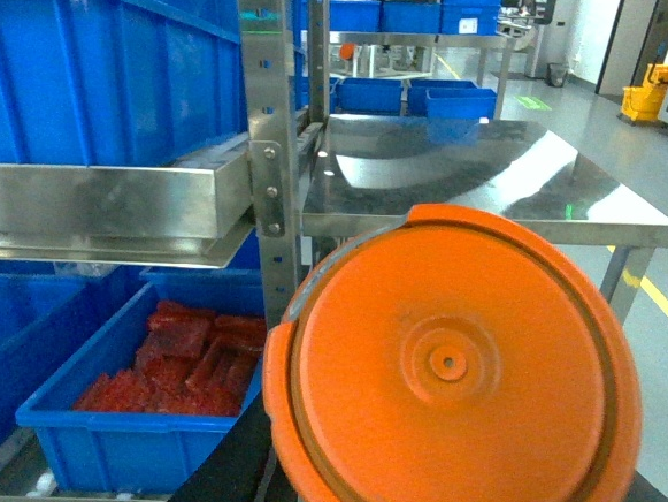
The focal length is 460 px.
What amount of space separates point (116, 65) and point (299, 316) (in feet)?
1.473

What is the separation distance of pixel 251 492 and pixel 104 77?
44.5 centimetres

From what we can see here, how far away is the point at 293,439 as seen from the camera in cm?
6.4

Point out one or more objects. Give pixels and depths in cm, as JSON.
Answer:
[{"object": "round orange cap", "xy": [454, 374], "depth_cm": 6.5}]

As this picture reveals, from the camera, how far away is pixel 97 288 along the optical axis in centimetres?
113.5

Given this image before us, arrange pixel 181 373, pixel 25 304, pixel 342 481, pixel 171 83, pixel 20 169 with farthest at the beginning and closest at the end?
pixel 25 304
pixel 181 373
pixel 171 83
pixel 20 169
pixel 342 481

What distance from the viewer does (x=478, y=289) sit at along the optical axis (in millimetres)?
65

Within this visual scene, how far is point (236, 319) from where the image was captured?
1.034 m

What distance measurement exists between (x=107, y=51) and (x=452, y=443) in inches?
18.10

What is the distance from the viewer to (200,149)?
2.010 feet

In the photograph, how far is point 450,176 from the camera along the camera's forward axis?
0.833 meters

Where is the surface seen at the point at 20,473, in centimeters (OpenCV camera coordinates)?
(-52.1, 37.1, 77.6)

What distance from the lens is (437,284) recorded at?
6.6 centimetres

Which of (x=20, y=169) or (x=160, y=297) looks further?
(x=160, y=297)

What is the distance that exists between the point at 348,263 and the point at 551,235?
26.52 inches

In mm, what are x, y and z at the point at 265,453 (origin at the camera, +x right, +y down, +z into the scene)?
(-10, 30, 67)

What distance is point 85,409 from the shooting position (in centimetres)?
78.8

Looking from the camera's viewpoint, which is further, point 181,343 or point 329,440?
point 181,343
